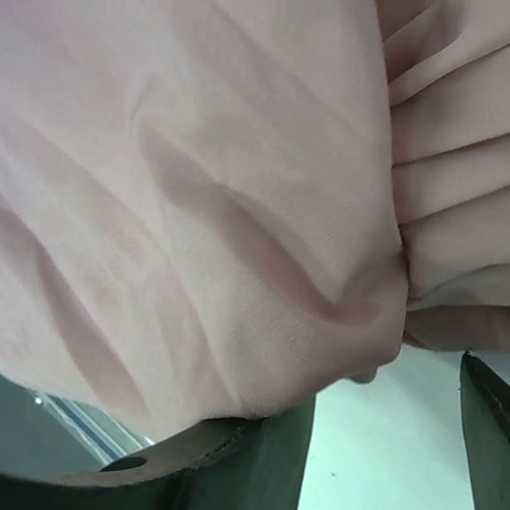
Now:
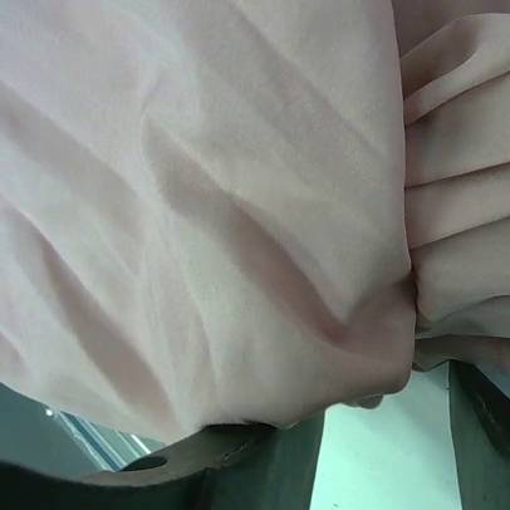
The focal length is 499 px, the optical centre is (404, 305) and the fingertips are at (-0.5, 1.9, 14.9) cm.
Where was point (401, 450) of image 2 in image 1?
[397, 420]
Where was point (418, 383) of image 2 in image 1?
[412, 353]
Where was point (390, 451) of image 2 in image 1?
[386, 421]
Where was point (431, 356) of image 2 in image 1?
[424, 326]
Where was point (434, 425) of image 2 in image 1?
[430, 395]
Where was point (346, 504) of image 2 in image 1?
[343, 472]
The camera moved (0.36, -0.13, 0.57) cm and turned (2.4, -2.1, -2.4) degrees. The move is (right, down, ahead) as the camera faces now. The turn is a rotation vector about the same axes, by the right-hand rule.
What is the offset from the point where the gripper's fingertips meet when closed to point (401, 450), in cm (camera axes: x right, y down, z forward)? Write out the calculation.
Match in image 1: (397, 420)
Lens distortion: small
Corrected for the turn = (397, 420) rotated by (-2.4, 2.1, 2.4) degrees = (410, 442)
Shift in x = 410 - 401 = 9 px, too small to triangulate
Depth by eye: about 17.5 cm
Right of the camera = (x - centre x) * depth / focal length = (401 - 404) * 17.5 / 499 = -0.1 cm
Down from the camera = (y - centre y) * depth / focal length = (450 - 305) * 17.5 / 499 = 5.1 cm
Offset = (right, down, depth) - fingertips = (-0.1, 5.1, 17.5) - (-0.5, 1.9, 14.9) = (0.4, 3.2, 2.6) cm
If I closed now, would that point be between the fingertips? no
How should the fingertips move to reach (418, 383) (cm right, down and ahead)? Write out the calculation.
Match in image 1: (412, 353)
Lens distortion: small
Corrected for the turn = (412, 353) rotated by (-2.4, 2.1, 2.4) degrees = (428, 375)
Shift in x = 428 - 418 = 10 px
Pixels from centre = 428 - 404 = 24 px
Depth = (focal length * move right - pixels from centre * move ahead) / shift = (499 * 0.36 - 24 * 0.57) / 10 = (179.64 - 13.68) / 10 = 165.96 / 10 = 16.6 cm
Right of the camera = (x - centre x) * depth / focal length = (418 - 404) * 16.6 / 499 = 0.5 cm
Down from the camera = (y - centre y) * depth / focal length = (383 - 305) * 16.6 / 499 = 2.6 cm
Offset = (right, down, depth) - fingertips = (0.5, 2.6, 16.6) - (-0.5, 1.9, 14.9) = (1.0, 0.7, 1.7) cm
If I closed now, would that point be between the fingertips? maybe
